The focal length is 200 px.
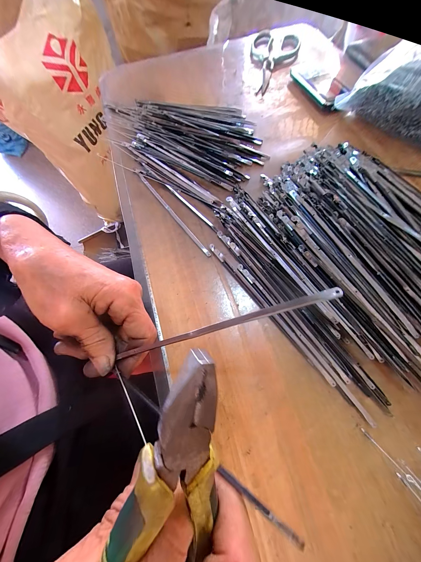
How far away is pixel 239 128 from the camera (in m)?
0.33

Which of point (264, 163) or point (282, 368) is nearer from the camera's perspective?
point (282, 368)

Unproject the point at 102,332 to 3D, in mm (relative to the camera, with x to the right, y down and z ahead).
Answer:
(-88, 42, 164)

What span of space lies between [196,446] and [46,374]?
248 mm

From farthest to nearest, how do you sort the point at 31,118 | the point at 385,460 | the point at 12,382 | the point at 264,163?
the point at 31,118 → the point at 264,163 → the point at 12,382 → the point at 385,460

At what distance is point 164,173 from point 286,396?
12.87 inches

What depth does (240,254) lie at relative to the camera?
0.24m

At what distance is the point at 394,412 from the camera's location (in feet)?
0.60

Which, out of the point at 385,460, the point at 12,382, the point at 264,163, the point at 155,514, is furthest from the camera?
the point at 264,163

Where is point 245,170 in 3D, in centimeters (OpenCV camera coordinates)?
(5.3, -16.5, 30.3)

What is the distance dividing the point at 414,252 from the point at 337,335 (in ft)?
0.38

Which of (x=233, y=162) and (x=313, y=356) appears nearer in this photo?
(x=313, y=356)

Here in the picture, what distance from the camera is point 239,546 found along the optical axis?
8.5 cm

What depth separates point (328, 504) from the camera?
0.529 ft

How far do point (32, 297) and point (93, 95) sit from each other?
0.83 meters

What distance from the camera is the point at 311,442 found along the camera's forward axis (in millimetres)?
177

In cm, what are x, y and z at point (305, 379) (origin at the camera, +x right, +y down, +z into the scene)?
(9.2, 9.5, 19.4)

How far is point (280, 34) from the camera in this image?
43.5cm

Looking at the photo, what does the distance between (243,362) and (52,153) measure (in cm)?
84.2

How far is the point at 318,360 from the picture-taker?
0.647 ft

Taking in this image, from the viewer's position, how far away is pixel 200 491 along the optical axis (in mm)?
84

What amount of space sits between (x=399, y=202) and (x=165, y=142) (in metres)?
0.33

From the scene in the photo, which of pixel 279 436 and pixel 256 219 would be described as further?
pixel 256 219
